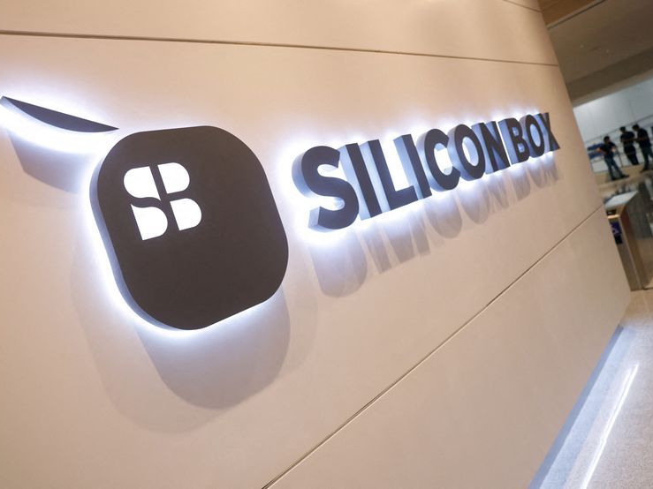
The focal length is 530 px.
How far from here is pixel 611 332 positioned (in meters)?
4.35

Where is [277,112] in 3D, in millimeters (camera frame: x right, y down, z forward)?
(-174, -473, 1882)

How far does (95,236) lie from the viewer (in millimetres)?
1310

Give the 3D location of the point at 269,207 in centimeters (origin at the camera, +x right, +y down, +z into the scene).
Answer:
(-18, -12, 170)

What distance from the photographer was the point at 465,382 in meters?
2.37

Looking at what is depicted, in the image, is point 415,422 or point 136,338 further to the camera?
point 415,422

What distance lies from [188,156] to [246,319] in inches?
20.0

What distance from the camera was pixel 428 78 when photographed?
2.81 metres

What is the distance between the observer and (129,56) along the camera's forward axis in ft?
4.88

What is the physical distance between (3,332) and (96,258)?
0.88 ft

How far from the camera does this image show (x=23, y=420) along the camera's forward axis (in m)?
1.11

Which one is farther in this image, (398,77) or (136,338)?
(398,77)

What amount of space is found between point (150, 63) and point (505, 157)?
236cm

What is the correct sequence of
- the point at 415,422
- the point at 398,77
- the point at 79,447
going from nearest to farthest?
the point at 79,447, the point at 415,422, the point at 398,77

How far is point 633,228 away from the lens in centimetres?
585

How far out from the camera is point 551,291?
343cm

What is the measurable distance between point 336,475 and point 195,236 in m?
0.89

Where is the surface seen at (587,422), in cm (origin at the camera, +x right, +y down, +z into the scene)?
(169, 115, 343)

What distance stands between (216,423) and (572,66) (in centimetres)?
1318

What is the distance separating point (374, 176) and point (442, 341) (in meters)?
0.78

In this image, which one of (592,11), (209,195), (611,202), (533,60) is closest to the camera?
(209,195)

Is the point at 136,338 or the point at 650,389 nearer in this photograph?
the point at 136,338

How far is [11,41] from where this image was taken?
1.27 meters
